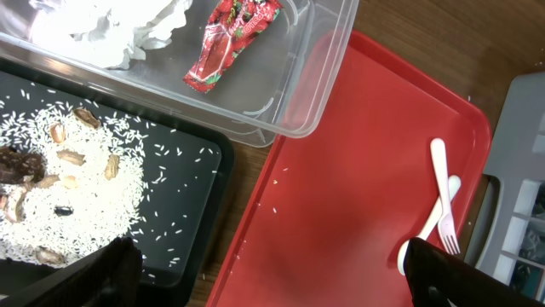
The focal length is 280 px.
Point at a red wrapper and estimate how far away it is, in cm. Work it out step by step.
Location: (241, 17)
Edge pixels: (208, 21), (241, 50)
Size in the image = sqrt((241 - 208)^2 + (50 - 21)^2) = 44 px
True size ≈ 4.3 cm
Distance from the camera = focal length * true size / size in the image = 280 * 4.3 / 44 = 27.4 cm
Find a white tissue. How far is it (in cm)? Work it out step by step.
Location: (99, 32)
Edge pixels: (31, 34), (171, 34)
Size in the image = 171 - 31 = 140 px
True size ≈ 12.7 cm
Distance from the camera = focal length * true size / size in the image = 280 * 12.7 / 140 = 25.4 cm
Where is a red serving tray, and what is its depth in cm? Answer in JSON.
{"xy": [345, 195], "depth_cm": 34.7}
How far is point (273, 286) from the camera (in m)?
0.326
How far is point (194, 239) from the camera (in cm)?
29.9
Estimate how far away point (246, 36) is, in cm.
29.0
